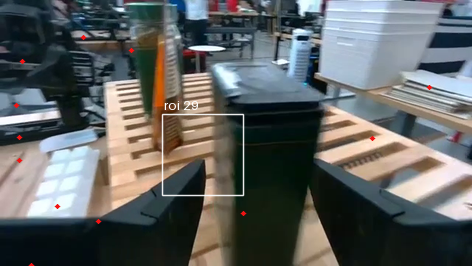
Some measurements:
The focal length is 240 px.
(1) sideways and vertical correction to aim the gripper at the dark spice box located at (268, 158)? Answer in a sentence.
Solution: It needs 0.0 in right and 0.8 in up.
